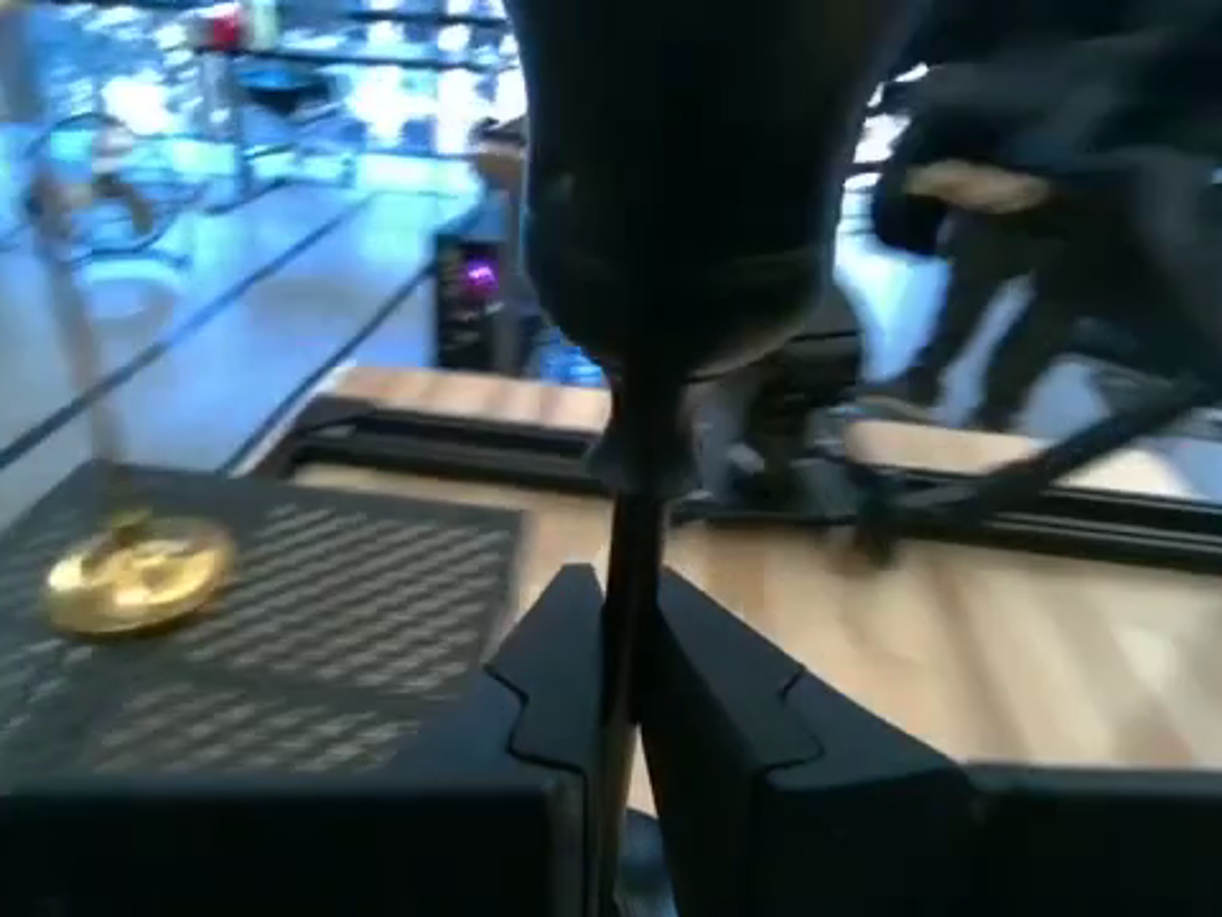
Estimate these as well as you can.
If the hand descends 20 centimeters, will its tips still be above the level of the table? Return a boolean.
True
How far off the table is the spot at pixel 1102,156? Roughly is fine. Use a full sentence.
The spot at pixel 1102,156 is 31 centimeters above the table.
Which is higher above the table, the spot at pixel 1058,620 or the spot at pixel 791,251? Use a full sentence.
The one that's higher is the spot at pixel 791,251.
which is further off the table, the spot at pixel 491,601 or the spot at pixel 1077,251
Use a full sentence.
The one that's higher is the spot at pixel 1077,251.
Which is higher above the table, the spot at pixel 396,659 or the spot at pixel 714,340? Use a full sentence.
The one that's higher is the spot at pixel 714,340.
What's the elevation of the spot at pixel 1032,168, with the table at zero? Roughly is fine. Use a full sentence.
The spot at pixel 1032,168 is 30 centimeters above the table.
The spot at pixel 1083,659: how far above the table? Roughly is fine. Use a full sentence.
Measured up from the table, the spot at pixel 1083,659 is at 0 centimeters.
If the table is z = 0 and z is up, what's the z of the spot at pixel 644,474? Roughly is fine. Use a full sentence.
The spot at pixel 644,474 is 31 centimeters above the table.
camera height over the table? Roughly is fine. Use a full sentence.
The lens's height over the table is 36 centimeters.
